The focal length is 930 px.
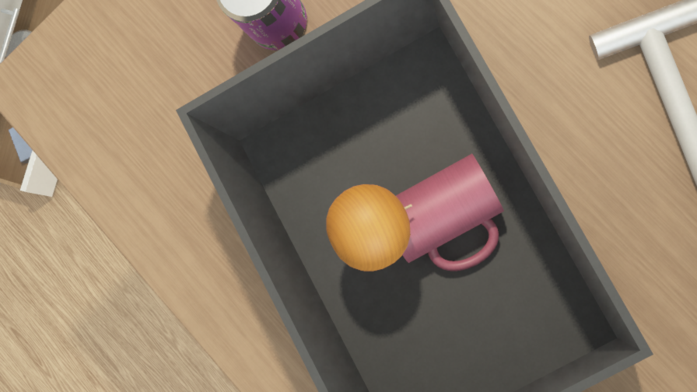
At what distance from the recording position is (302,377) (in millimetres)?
970

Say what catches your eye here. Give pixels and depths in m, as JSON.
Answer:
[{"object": "mug", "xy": [450, 212], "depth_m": 0.893}]

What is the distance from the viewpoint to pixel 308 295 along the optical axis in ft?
3.023

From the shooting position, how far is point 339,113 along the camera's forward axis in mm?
986

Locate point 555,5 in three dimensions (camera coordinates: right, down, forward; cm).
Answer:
(21.3, -19.6, 96.0)

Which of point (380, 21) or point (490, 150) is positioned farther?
point (490, 150)

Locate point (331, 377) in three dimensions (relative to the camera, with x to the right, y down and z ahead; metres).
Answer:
(-0.015, 0.162, 0.833)

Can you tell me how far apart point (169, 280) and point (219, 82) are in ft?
0.725

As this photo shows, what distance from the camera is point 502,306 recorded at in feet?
3.080

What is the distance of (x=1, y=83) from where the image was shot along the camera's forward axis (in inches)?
41.72

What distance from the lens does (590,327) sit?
0.922m

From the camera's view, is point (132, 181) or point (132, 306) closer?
point (132, 181)

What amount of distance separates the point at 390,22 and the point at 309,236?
0.241 m

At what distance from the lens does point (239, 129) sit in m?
0.965

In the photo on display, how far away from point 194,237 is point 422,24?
0.331 meters

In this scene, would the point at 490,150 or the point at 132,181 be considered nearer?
the point at 490,150

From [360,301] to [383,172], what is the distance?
0.136 metres

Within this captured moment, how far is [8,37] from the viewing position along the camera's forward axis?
1.805 meters
